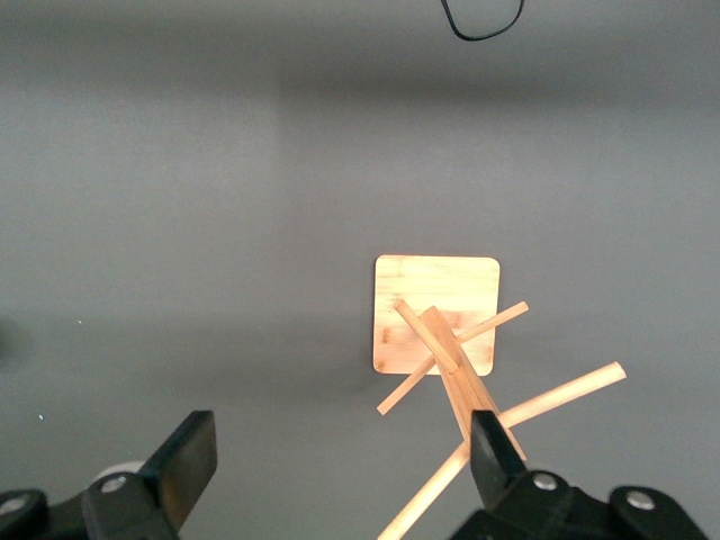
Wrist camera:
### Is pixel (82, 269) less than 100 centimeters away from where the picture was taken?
yes

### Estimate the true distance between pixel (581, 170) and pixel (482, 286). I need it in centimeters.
approx. 20 centimeters

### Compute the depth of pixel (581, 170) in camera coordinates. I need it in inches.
approx. 22 inches

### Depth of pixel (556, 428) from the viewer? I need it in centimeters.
approx. 61 centimeters

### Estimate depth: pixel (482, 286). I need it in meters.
approx. 0.58 meters

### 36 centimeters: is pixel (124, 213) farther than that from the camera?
yes

